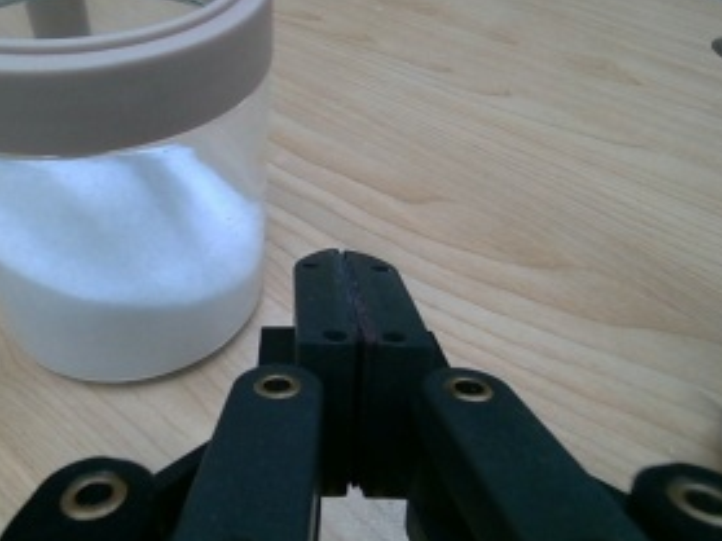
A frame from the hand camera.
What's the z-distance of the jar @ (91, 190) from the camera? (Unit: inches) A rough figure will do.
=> I'd estimate 4 inches.
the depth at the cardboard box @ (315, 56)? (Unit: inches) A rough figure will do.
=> I can't spot any cardboard box.
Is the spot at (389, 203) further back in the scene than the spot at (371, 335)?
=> Yes
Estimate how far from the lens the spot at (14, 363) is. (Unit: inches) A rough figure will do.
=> About 6 inches from the camera.
